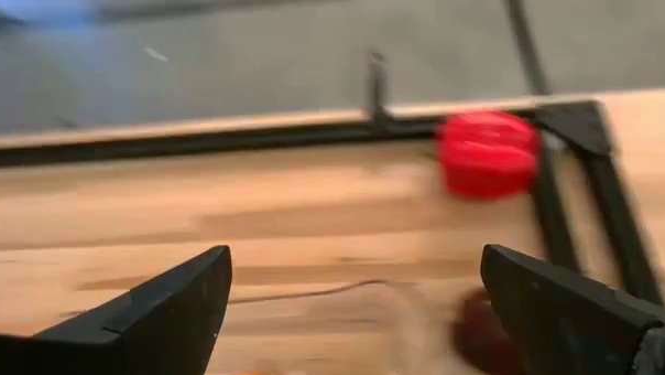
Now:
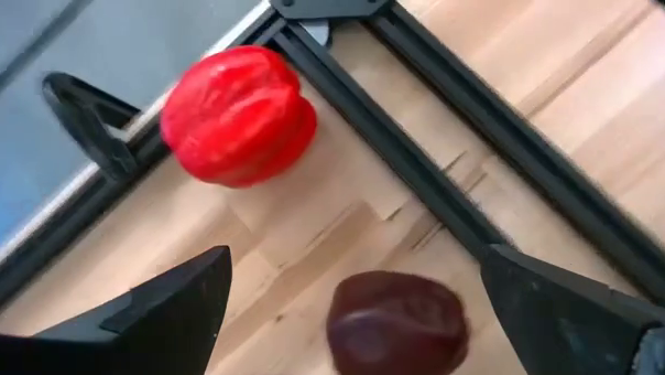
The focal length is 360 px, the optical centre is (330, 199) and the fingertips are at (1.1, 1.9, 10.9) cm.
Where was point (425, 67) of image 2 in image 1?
[612, 206]
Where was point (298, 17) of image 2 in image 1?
[553, 127]
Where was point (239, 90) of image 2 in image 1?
[504, 140]
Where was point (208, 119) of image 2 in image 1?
[478, 141]
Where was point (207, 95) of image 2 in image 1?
[486, 129]
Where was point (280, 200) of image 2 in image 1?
[455, 216]
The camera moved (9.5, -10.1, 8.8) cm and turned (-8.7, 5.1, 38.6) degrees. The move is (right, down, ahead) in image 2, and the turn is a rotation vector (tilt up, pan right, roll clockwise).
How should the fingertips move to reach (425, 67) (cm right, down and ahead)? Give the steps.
Same point in image 1: (612, 206)
Lens distortion: small
Corrected for the turn = (612, 206) rotated by (8.7, -5.1, -38.6) degrees = (504, -9)
Shift in x = 504 - 425 = 79 px
Pixels from centre = 504 - 330 = 174 px
Depth = (focal length * move right - pixels from centre * move ahead) / shift = (360 * 9.5 - 174 * 8.8) / 79 = (3420 - 1531.2) / 79 = 1888.8 / 79 = 23.9 cm
Right of the camera = (x - centre x) * depth / focal length = (425 - 330) * 23.9 / 360 = 6.3 cm
Down from the camera = (y - centre y) * depth / focal length = (67 - 199) * 23.9 / 360 = -8.8 cm
Offset = (right, down, depth) - fingertips = (6.3, -8.8, 23.9) - (1.1, 1.9, 10.9) = (5.2, -10.7, 13.0) cm
Between the fingers? no
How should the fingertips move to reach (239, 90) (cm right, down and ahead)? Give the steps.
Same point in image 1: (504, 140)
Lens distortion: small
Corrected for the turn = (504, 140) rotated by (8.7, -5.1, -38.6) degrees = (383, -1)
Shift in x = 383 - 239 = 144 px
Pixels from centre = 383 - 330 = 53 px
Depth = (focal length * move right - pixels from centre * move ahead) / shift = (360 * 9.5 - 53 * 8.8) / 144 = (3420 - 466.4) / 144 = 2953.6 / 144 = 20.5 cm
Right of the camera = (x - centre x) * depth / focal length = (239 - 330) * 20.5 / 360 = -5.2 cm
Down from the camera = (y - centre y) * depth / focal length = (90 - 199) * 20.5 / 360 = -6.2 cm
Offset = (right, down, depth) - fingertips = (-5.2, -6.2, 20.5) - (1.1, 1.9, 10.9) = (-6.3, -8.1, 9.6) cm
Between the fingers? no
